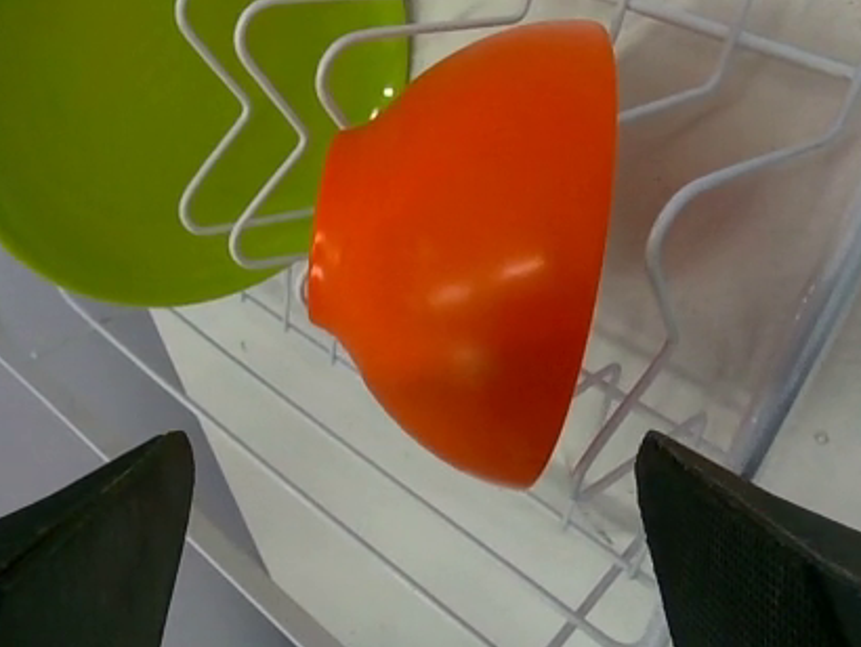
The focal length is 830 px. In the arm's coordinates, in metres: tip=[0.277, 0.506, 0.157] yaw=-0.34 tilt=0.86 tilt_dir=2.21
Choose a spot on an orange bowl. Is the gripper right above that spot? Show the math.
Orange bowl: pixel (465, 202)
Going straight down, the gripper lands at: (499, 391)
Gap right in the picture ≈ -0.013 m
Gap up in the picture ≈ 0.036 m
Picture right, in the arm's axes = (cos(yaw), sin(yaw)) = (cos(-0.34), sin(-0.34)) = (0.943, -0.333)
Picture up, in the arm's axes = (-sin(yaw), cos(yaw)) = (0.333, 0.943)
Move = gap right * picture right + gap up * picture up = -0.013 * (0.943, -0.333) + 0.036 * (0.333, 0.943) = (0.000, 0.038) m
Target = tip + move = (0.277, 0.506) + (0.000, 0.038) = (0.277, 0.544) m
Distance to move = sqrt(0.000^2 + 0.038^2) = 0.038 m
Lined up (within 0.02 m)? 0.038 >= 0.02, so no
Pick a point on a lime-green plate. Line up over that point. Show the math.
Lime-green plate: pixel (80, 112)
Going straight down, the gripper lands at: (499, 391)
Gap right in the picture ≈ -0.149 m
Gap up in the picture ≈ 0.038 m
Picture right, in the arm's axes = (cos(yaw), sin(yaw)) = (cos(-0.34), sin(-0.34)) = (0.943, -0.333)
Picture up, in the arm's axes = (-sin(yaw), cos(yaw)) = (0.333, 0.943)
Move = gap right * picture right + gap up * picture up = -0.149 * (0.943, -0.333) + 0.038 * (0.333, 0.943) = (-0.128, 0.085) m
Target = tip + move = (0.277, 0.506) + (-0.128, 0.085) = (0.149, 0.591) m
Distance to move = sqrt((-0.128)^2 + 0.085^2) = 0.154 m
Lined up before moving (within 0.02 m)? 0.154 >= 0.02, so no
